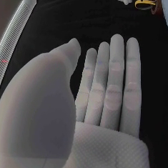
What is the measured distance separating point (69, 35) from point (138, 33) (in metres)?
0.588

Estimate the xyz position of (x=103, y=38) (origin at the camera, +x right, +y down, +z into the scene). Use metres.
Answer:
(0.160, -0.284, 0.735)

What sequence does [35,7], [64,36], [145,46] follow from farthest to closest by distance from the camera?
[35,7]
[64,36]
[145,46]

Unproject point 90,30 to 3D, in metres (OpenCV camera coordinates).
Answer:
(0.065, -0.366, 0.791)

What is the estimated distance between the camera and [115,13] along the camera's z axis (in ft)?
2.499

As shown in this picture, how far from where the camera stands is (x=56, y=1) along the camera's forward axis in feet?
3.519

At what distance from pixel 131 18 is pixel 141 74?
0.406 metres

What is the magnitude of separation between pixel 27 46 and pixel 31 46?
75mm

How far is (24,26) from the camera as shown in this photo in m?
1.131

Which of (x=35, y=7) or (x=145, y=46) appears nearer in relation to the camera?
(x=145, y=46)

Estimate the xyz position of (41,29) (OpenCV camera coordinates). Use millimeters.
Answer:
(-482, -514, 991)

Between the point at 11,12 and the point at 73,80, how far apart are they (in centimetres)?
113.5

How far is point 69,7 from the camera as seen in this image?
0.963m

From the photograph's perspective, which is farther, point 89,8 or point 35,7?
point 35,7

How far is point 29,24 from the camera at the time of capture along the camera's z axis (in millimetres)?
1106

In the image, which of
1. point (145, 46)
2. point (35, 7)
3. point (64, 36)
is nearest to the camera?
point (145, 46)

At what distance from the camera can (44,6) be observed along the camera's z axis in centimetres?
112.6

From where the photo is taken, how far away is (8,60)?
97.7cm

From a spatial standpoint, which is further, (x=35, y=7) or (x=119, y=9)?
(x=35, y=7)

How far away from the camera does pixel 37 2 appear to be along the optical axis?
4.038ft

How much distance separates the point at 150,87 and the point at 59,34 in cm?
84.1

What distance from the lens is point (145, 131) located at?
498 millimetres

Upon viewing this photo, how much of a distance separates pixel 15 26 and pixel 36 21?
1.023 feet
